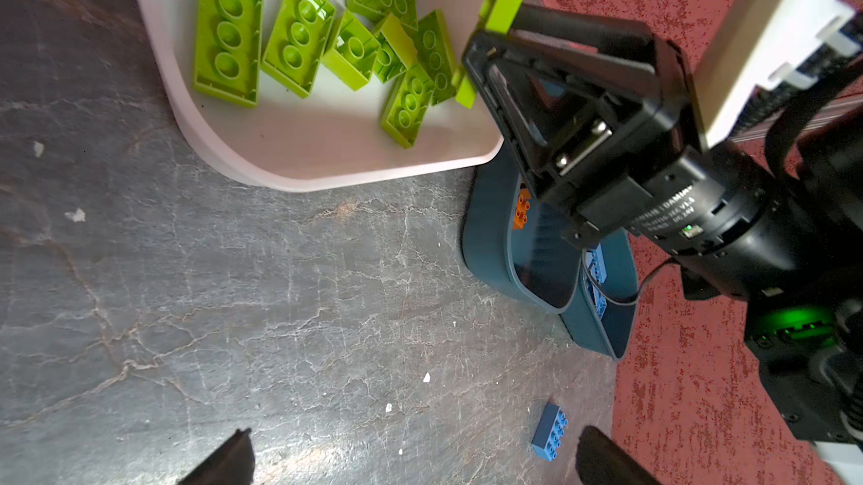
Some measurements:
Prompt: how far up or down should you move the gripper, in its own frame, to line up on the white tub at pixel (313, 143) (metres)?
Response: up 0.05 m

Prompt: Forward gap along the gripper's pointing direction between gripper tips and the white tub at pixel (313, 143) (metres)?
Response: around 0.18 m

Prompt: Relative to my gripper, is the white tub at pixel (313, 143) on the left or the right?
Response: left

